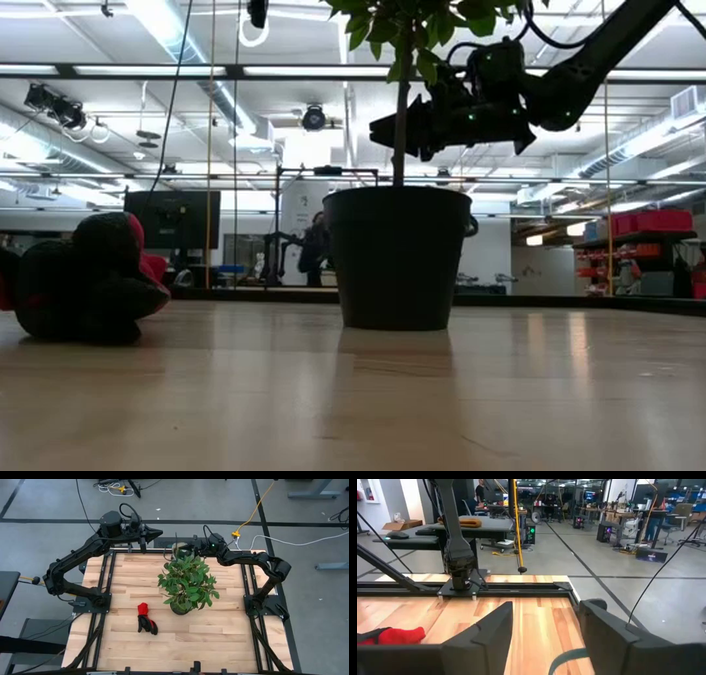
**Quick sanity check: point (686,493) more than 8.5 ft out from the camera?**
yes

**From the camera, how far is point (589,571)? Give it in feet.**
10.0

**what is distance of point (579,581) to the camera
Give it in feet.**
8.9

